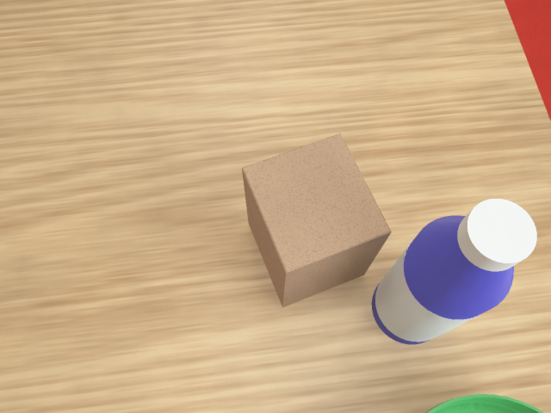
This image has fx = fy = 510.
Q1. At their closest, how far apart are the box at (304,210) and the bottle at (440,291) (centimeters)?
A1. 1.2 centimetres

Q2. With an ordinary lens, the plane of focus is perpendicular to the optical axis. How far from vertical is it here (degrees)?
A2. 67°

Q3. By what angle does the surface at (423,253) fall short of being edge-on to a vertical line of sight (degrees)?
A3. 23°

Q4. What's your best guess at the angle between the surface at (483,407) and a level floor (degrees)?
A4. 61°

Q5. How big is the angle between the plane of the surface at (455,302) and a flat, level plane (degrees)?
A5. 67°

